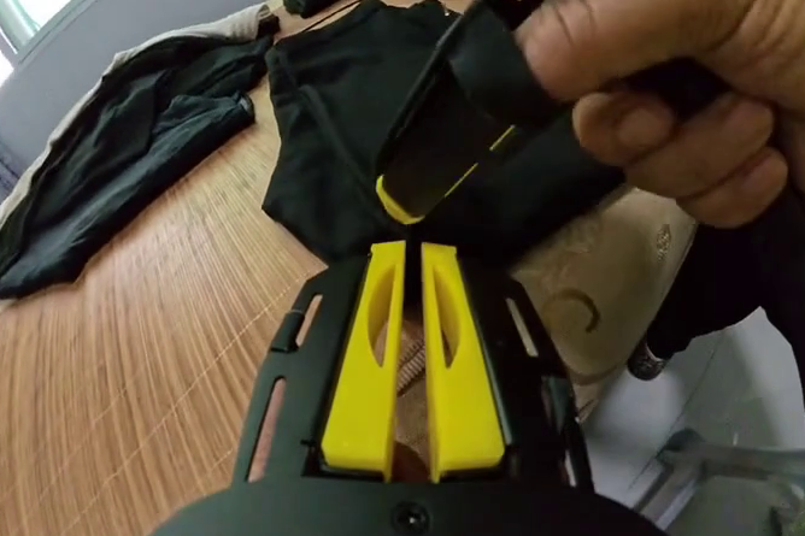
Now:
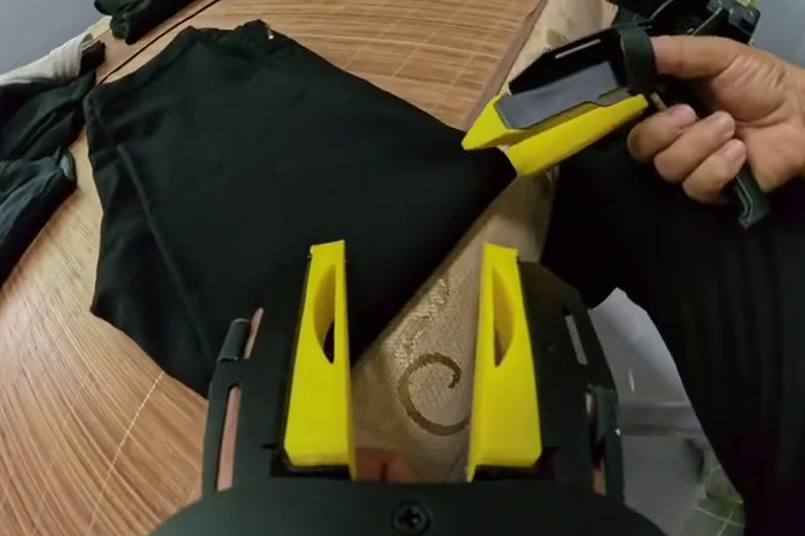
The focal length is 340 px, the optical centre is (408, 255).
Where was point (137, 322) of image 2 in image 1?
[307, 218]
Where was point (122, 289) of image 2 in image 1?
[293, 194]
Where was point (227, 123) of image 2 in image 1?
[407, 77]
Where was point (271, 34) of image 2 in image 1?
[447, 11]
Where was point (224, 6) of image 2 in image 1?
out of view
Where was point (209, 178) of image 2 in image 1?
[389, 116]
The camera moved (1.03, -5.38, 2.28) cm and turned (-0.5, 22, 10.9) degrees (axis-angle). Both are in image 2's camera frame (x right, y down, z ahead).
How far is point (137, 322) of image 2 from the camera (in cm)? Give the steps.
Match in image 1: (307, 218)
Lens distortion: too large to triangulate
Depth ~ 18.3 cm
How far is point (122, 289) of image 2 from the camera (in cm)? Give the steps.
Match in image 1: (293, 194)
Lens distortion: too large to triangulate
Depth ~ 19.4 cm
